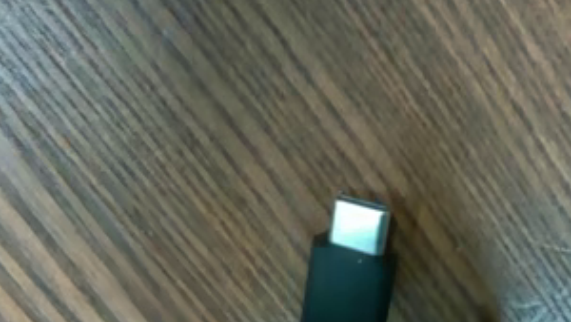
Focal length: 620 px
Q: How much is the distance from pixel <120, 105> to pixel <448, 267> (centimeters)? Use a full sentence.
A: From pixel <120, 105> to pixel <448, 267> it is 5.3cm.
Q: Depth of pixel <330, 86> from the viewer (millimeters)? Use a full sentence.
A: The distance between the lens and pixel <330, 86> is 85mm.
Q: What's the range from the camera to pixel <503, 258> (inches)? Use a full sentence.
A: Pixel <503, 258> is at a depth of 3.5in.
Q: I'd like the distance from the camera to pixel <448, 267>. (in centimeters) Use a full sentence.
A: The estimated depth of pixel <448, 267> from the camera is 8.9cm.
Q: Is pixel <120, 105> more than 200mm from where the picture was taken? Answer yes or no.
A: no
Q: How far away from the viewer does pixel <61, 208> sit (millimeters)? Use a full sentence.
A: Along the camera's viewing axis, pixel <61, 208> is 94mm out.
